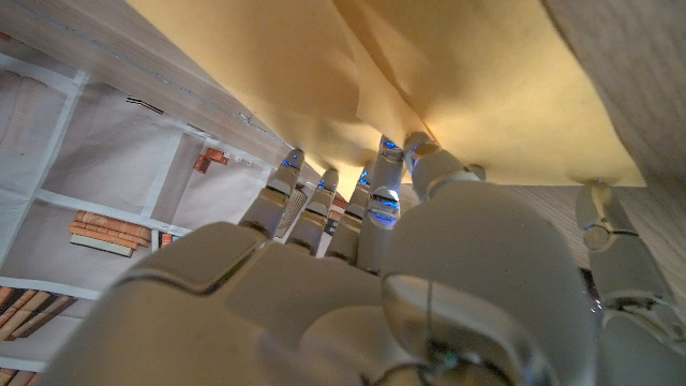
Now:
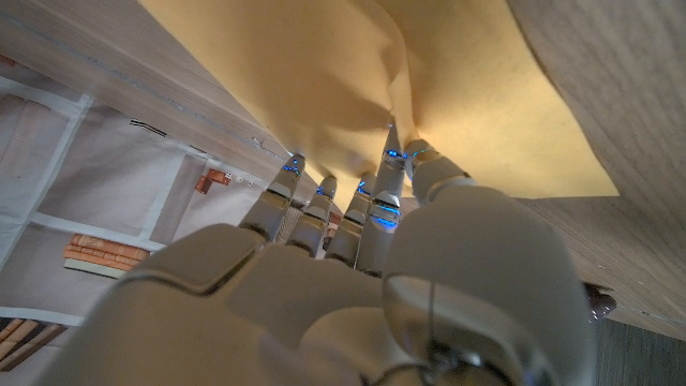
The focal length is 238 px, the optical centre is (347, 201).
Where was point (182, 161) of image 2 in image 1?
[180, 140]
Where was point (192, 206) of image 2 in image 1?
[191, 185]
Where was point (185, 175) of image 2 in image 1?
[184, 154]
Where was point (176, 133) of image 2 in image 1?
[172, 111]
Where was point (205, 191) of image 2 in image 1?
[203, 170]
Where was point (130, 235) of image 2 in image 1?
[131, 213]
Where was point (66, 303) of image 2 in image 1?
[74, 277]
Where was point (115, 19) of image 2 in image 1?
out of view
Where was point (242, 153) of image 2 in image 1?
[237, 132]
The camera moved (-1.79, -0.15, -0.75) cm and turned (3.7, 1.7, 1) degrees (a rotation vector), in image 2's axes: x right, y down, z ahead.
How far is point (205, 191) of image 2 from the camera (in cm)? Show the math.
In image 1: (203, 170)
Lens distortion: small
Corrected for the turn = (203, 170) rotated by (-3.7, -1.7, -1) degrees = (194, 188)
Parallax in x = 194 - 205 = -11 px
Pixels from centre = 194 - 347 = -153 px
Depth = (focal length * move right - pixels from centre * move ahead) / parallax = (238 * (-1.79) - (-153) * (-0.75)) / (-11) = (-426.02 - 114.75) / (-11) = -540.77 / (-11) = 49.2 cm
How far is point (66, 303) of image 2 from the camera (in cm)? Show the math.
In image 1: (74, 277)
Lens distortion: small, but non-square pixels can throw off triangulation
Depth ~ 44.3 cm
